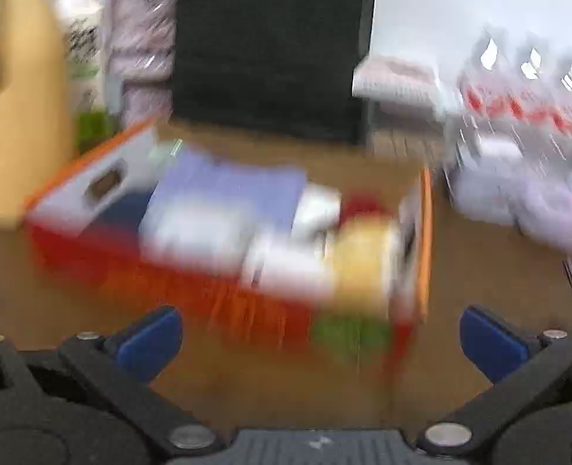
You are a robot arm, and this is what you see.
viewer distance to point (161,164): 457 mm.
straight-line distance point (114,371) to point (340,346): 234 mm.
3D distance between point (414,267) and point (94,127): 508 mm.
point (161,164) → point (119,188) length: 53 mm.
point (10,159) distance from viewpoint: 371 mm.
